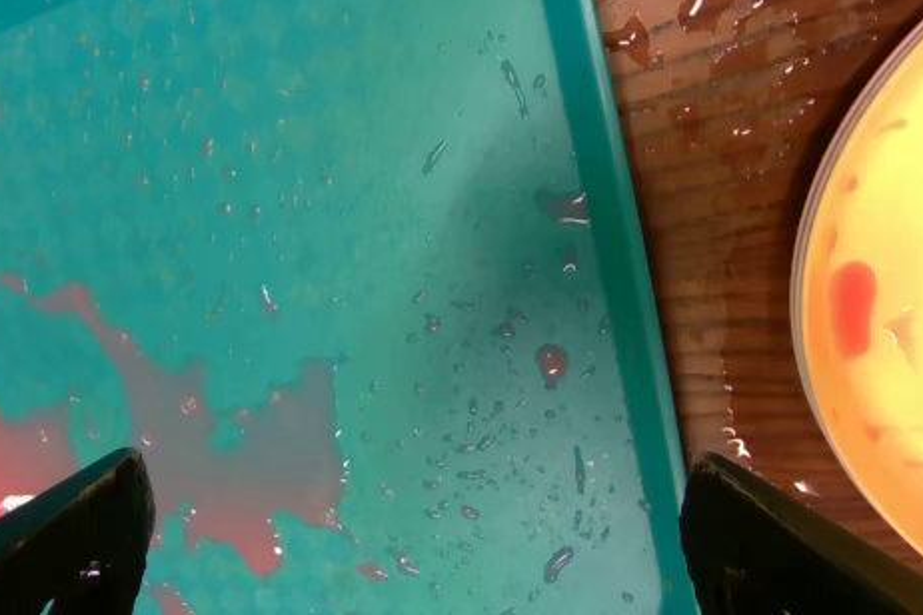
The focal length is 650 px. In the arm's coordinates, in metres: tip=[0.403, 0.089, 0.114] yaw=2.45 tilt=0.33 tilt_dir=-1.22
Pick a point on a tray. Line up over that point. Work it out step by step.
Tray: at (440, 256)
Where the gripper would land: (523, 272)
Error right in the image ≈ -0.027 m
Error up in the image ≈ 0.003 m
Image right, in the arm's axes = (cos(yaw), sin(yaw)) = (cos(2.45), sin(2.45)) = (-0.770, 0.638)
Image up, in the arm's axes = (-sin(yaw), cos(yaw)) = (-0.638, -0.770)
Move = error right · image right + error up · image up = -0.027 · (-0.770, 0.638) + 0.003 · (-0.638, -0.770) = (0.019, -0.020) m
New position = tip + move = (0.403, 0.089) + (0.019, -0.020) = (0.422, 0.069) m
Distance to move = √(0.019² + (-0.020)²) = 0.028 m
Already lined up (within 0.02 m)? 0.028 ≥ 0.02, so no
